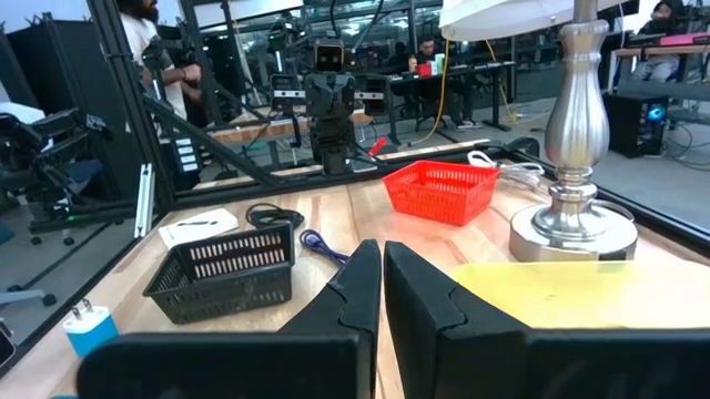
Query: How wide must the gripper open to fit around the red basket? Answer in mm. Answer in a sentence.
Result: The real-world width of the red basket is close to 158 millimeters.
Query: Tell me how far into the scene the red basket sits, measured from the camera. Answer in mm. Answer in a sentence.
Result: Seen from the camera, the red basket lies at a depth of 518 millimeters.
